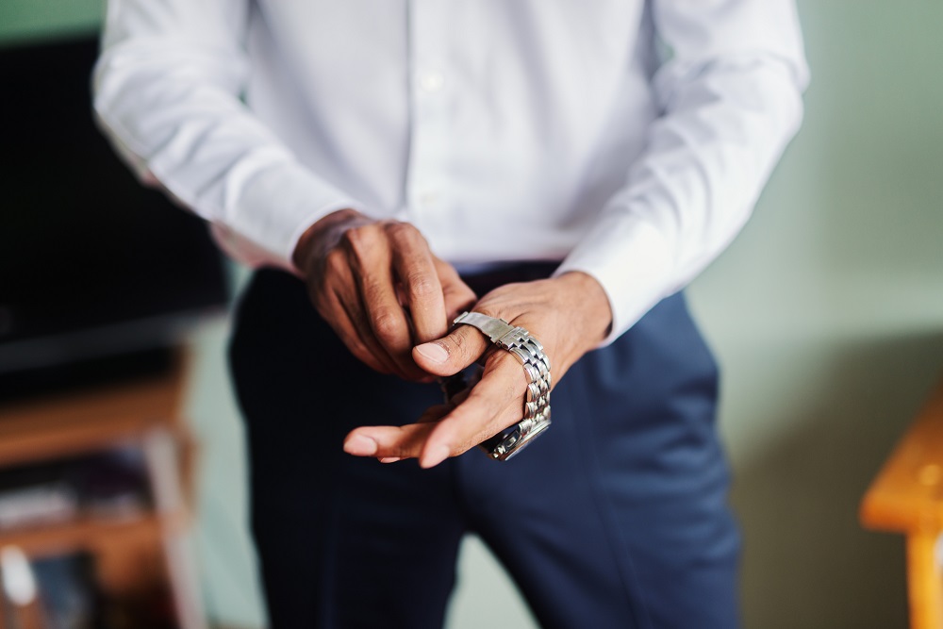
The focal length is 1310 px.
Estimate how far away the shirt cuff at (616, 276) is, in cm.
95.0
